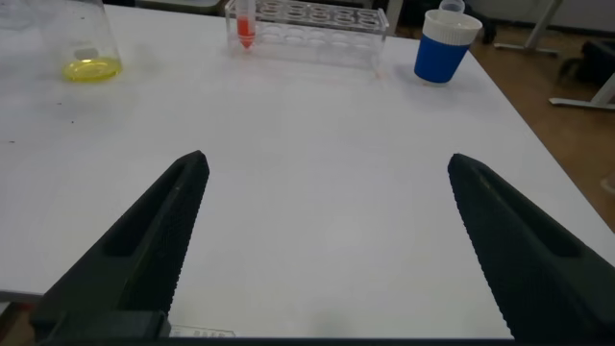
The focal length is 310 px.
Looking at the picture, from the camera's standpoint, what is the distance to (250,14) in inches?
18.13

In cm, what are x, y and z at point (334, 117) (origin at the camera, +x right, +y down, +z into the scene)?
(3.8, -7.5, 39.9)

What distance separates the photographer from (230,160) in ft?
1.067

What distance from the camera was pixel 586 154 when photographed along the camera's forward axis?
1.657 meters

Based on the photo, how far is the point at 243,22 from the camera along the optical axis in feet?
1.538

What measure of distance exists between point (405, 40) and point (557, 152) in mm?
1558

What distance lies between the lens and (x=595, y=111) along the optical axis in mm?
2029

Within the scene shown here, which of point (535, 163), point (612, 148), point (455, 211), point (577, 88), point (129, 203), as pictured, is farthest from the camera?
point (577, 88)

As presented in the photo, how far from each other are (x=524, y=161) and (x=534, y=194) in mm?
54

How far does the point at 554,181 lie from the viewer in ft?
1.138

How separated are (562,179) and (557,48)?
3.405 meters

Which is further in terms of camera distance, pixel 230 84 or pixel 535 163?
pixel 230 84

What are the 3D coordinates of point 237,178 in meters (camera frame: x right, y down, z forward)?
(-0.066, 0.002, 0.309)

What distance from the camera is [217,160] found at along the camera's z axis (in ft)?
1.062

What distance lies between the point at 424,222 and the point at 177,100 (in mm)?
326

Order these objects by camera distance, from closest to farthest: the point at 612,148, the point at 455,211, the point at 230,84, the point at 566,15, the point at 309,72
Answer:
the point at 455,211 → the point at 230,84 → the point at 309,72 → the point at 612,148 → the point at 566,15

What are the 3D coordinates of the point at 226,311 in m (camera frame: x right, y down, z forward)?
(-0.055, 0.095, 0.217)

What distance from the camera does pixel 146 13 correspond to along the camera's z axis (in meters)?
0.595

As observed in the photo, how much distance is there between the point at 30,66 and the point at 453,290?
579 mm

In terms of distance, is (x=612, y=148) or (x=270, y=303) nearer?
(x=270, y=303)

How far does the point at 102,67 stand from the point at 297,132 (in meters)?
0.274

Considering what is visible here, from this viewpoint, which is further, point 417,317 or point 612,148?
point 612,148

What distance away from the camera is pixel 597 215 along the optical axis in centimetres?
31.5
